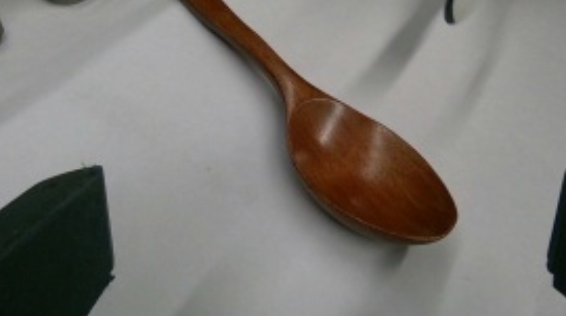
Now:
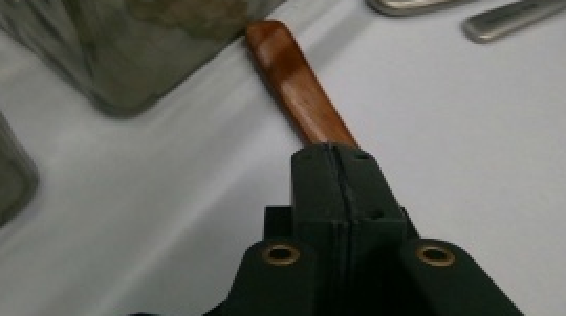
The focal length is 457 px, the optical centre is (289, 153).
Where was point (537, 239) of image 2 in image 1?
[364, 67]
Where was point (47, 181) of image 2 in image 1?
[9, 35]
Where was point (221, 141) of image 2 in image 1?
[135, 16]
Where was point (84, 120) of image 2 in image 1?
[36, 5]
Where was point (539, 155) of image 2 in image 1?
[370, 25]
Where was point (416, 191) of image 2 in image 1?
[276, 42]
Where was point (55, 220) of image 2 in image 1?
[15, 55]
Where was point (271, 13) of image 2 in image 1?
out of view
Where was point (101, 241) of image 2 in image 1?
[48, 65]
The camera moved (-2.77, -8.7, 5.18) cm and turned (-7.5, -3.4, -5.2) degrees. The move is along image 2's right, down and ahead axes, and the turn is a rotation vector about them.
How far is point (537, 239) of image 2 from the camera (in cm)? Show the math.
Same point in image 1: (364, 67)
Lens distortion: small
Corrected for the turn = (364, 67) rotated by (7.5, 3.4, 5.2) degrees = (406, 11)
Parallax in y = 11 - 239 = -228 px
Pixels from centre = 11 - 153 = -142 px
Depth = (focal length × move down - pixels from centre × move ahead) / parallax = (457 × (-8.7) - (-142) × 5.18) / (-228) = (-3975.9 - (-735.56)) / (-228) = -3240.34 / (-228) = 14.2 cm
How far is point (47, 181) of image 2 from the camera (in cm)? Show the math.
Same point in image 1: (9, 35)
Lens distortion: small
Corrected for the turn = (9, 35) rotated by (7.5, 3.4, 5.2) degrees = (48, -51)
Parallax in y = -51 - 181 = -232 px
Pixels from centre = -51 - 153 = -204 px
Depth = (focal length × move down - pixels from centre × move ahead) / parallax = (457 × (-8.7) - (-204) × 5.18) / (-232) = (-3975.9 - (-1056.72)) / (-232) = -2919.18 / (-232) = 12.6 cm
